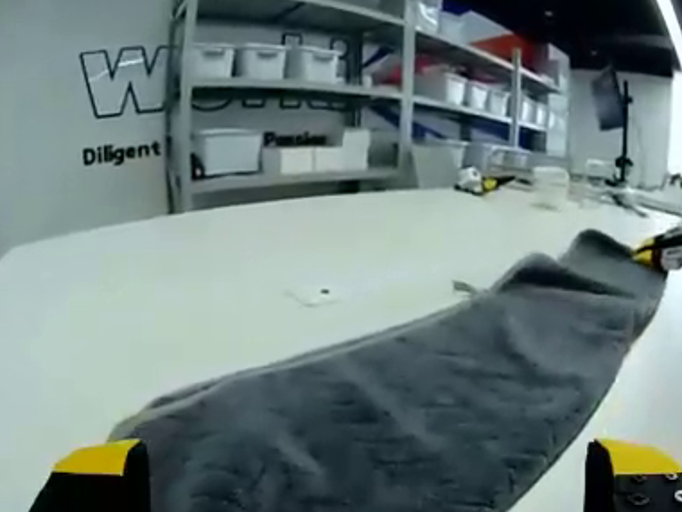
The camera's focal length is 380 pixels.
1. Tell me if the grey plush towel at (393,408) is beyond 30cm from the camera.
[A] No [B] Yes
[A] No
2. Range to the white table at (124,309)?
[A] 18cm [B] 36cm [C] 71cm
[B] 36cm
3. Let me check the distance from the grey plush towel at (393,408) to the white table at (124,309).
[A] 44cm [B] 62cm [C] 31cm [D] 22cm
[C] 31cm
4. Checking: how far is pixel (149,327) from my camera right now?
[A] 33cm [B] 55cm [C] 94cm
[A] 33cm
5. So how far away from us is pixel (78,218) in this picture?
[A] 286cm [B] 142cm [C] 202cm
[C] 202cm
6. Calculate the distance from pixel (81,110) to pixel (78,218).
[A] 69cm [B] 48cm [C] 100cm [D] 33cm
[A] 69cm
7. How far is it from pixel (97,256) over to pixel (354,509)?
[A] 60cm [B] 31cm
[A] 60cm
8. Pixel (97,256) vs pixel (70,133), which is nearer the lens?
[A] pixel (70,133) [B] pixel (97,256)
[B] pixel (97,256)
